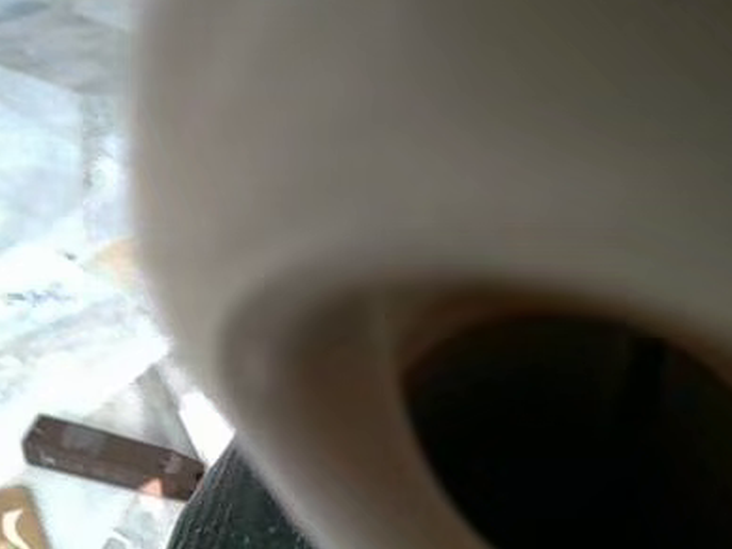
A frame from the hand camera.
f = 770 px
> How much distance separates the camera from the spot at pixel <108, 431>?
roughly 0.93 metres
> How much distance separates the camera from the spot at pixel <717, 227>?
roughly 0.08 metres
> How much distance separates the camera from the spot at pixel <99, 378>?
roughly 1.00 metres
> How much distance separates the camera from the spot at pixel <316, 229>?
roughly 0.10 metres
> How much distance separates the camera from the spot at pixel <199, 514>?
roughly 0.07 metres
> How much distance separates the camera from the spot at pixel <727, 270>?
roughly 0.07 metres
